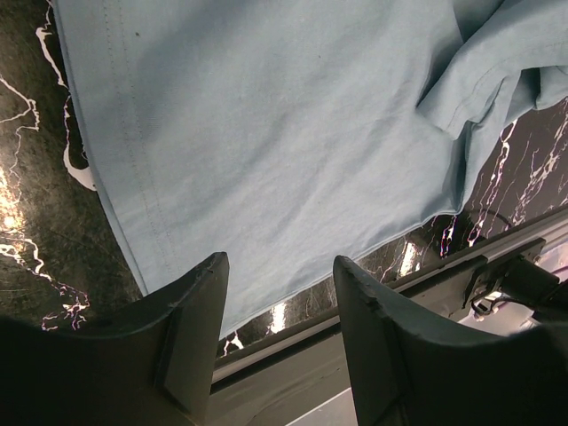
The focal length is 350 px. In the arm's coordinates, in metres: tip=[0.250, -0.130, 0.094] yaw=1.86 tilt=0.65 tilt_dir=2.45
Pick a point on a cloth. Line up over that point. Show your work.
Cloth: at (282, 135)
Where the gripper would land: (208, 188)
Error right in the image ~ 0.051 m
Error up in the image ~ 0.025 m
Image right, in the arm's axes = (cos(yaw), sin(yaw)) = (cos(1.86), sin(1.86)) = (-0.285, 0.958)
Image up, in the arm's axes = (-sin(yaw), cos(yaw)) = (-0.958, -0.285)
Move = error right * image right + error up * image up = 0.051 * (-0.285, 0.958) + 0.025 * (-0.958, -0.285) = (-0.038, 0.042) m
New position = tip + move = (0.250, -0.130) + (-0.038, 0.042) = (0.212, -0.088) m
Distance to move = sqrt((-0.038)**2 + 0.042**2) = 0.057 m
Lined up before moving (within 0.02 m)? 0.057 >= 0.02, so no
